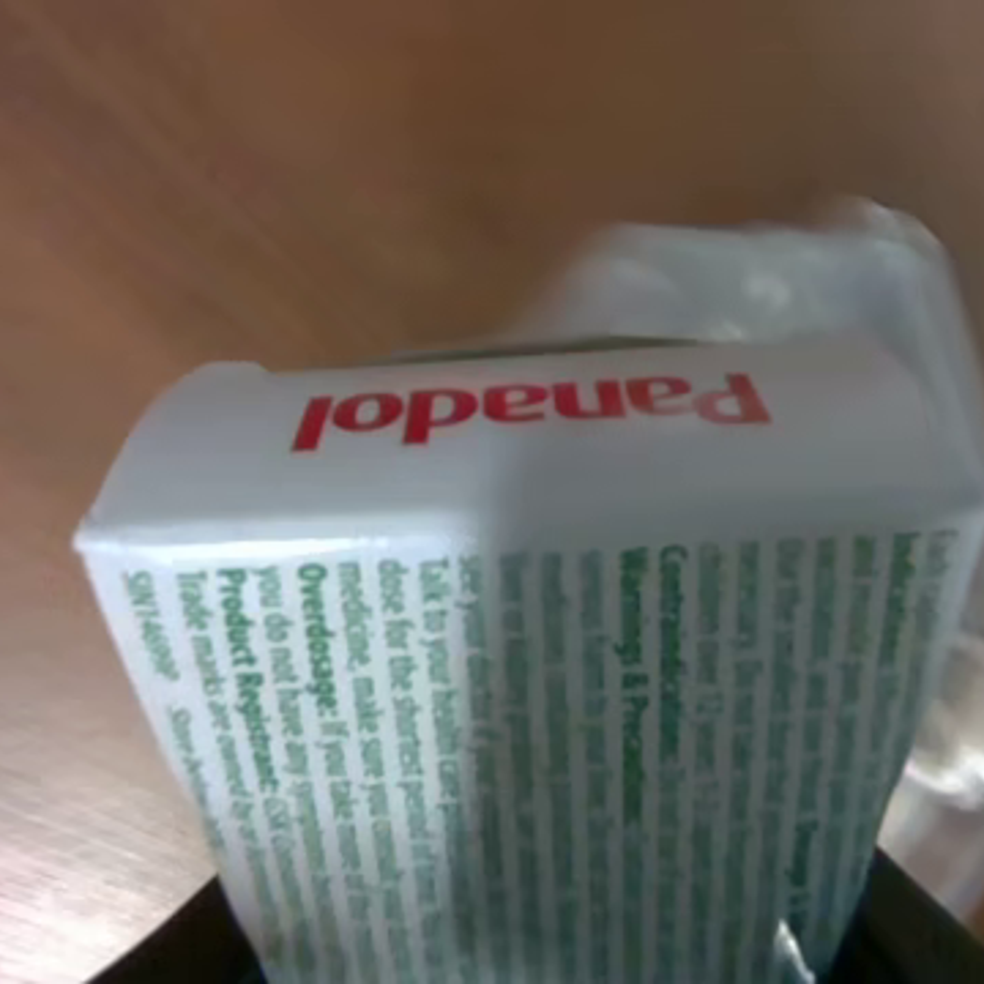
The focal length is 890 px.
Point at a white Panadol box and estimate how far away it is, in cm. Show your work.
Location: (531, 599)
Edges: (134, 683), (934, 656)
Size in pixels = sqrt((934 - 134)^2 + (683 - 656)^2) = 800 px
Real size ≈ 5.1 cm
Distance = focal length * real size / size in pixels = 890 * 5.1 / 800 = 5.7 cm
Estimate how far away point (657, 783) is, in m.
0.06
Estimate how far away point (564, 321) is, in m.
0.29
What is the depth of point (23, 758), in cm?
23.6
